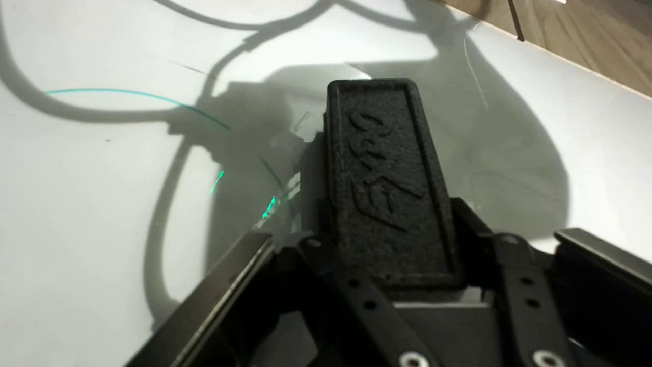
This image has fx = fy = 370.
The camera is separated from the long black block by 17.0 centimetres.
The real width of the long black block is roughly 5.1 centimetres.
